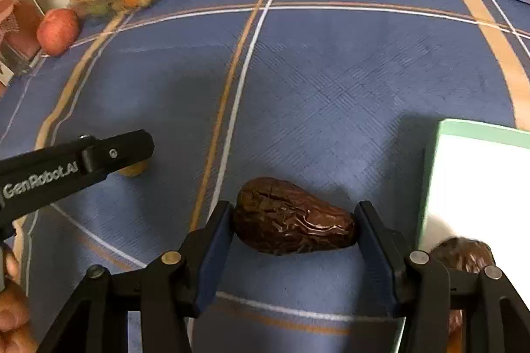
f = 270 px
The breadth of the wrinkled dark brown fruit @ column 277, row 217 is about 0.027m.
